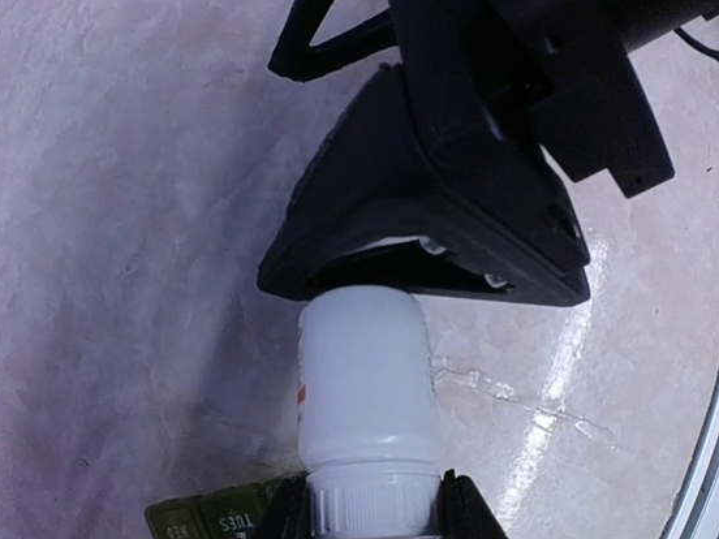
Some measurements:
Question: please estimate depth for the surface at (344, 317)
Answer: 102 mm

Question: From the camera, how far is the surface at (403, 195)?
Answer: 72 mm

Question: What is the distance between the camera and the surface at (435, 263)?
Answer: 107 mm

Question: Looking at this photo, what's the depth of the surface at (311, 147)?
Answer: 224 mm

Question: How far from the surface at (324, 124) is the surface at (69, 262)?
Answer: 160 mm

Question: So how far away from us is the surface at (324, 124) in this picture?
Answer: 226 mm

